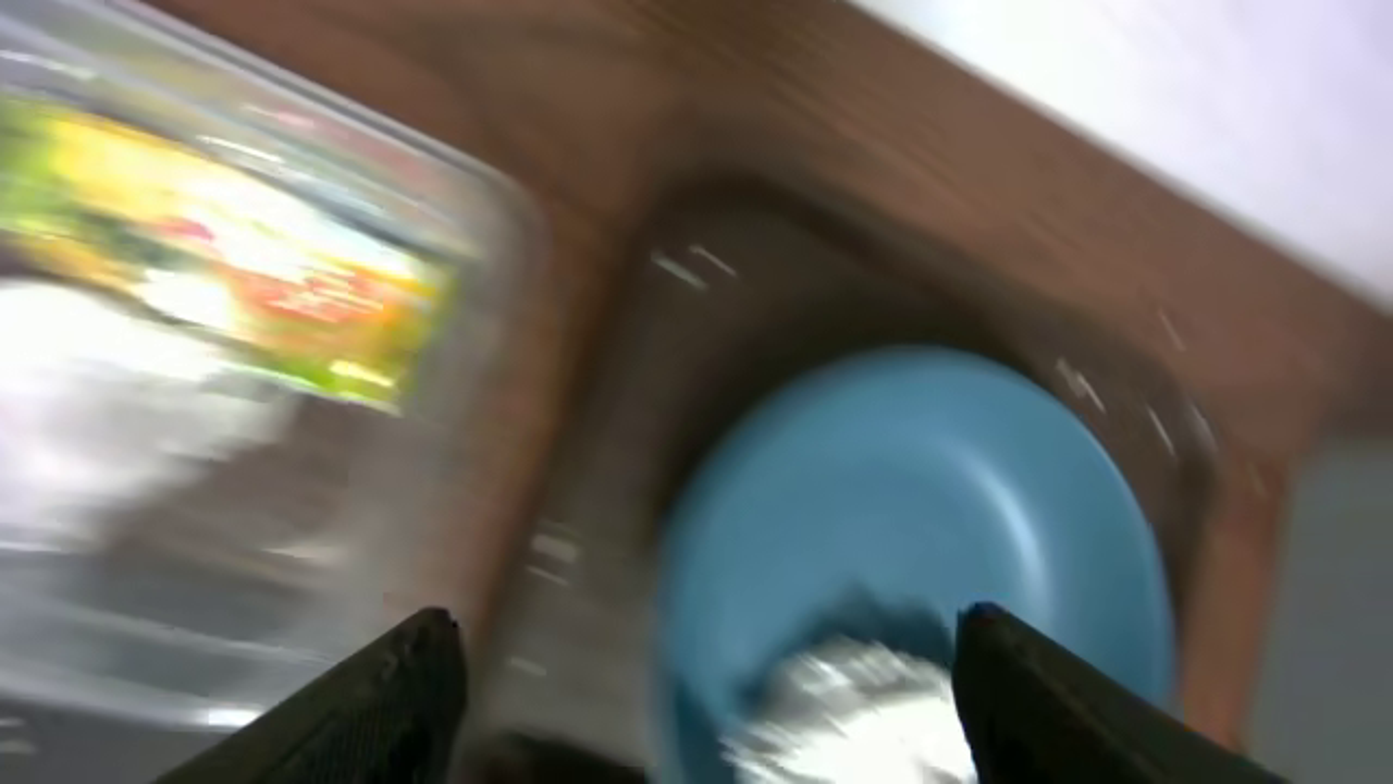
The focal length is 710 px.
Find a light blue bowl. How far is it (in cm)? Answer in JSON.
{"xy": [910, 491], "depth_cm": 29.1}
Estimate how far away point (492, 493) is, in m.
0.25
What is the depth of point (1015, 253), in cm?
32.2
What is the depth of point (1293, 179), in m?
0.33
